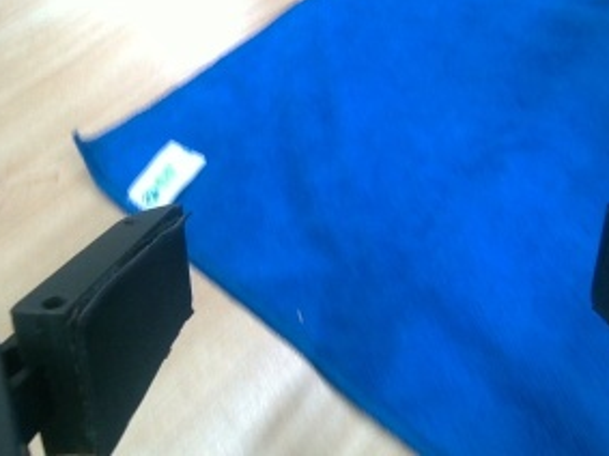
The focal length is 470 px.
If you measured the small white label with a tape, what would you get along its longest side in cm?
3.5
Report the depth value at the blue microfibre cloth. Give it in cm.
24.3
